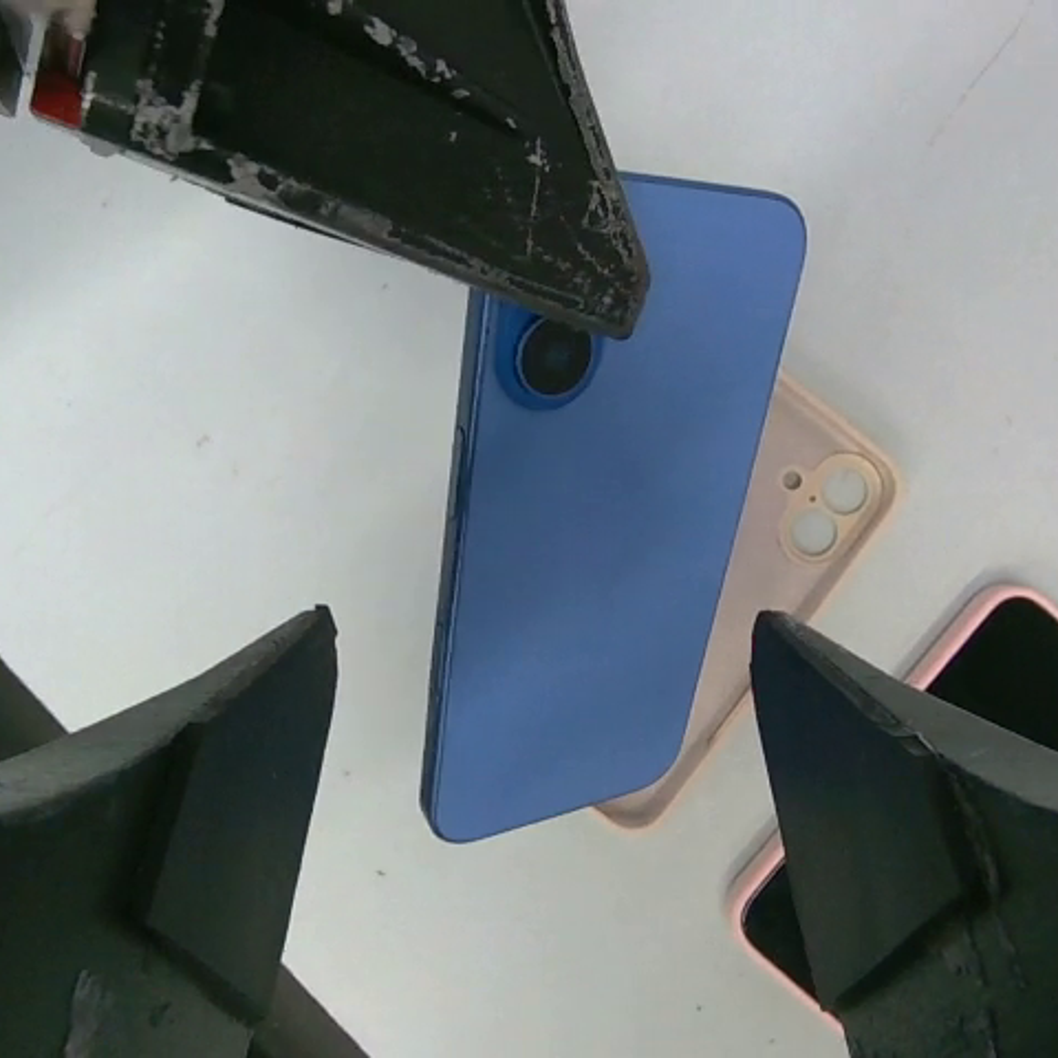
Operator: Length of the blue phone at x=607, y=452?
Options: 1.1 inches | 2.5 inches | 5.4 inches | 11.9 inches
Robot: 5.4 inches
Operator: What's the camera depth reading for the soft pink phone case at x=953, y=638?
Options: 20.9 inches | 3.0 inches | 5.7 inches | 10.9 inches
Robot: 10.9 inches
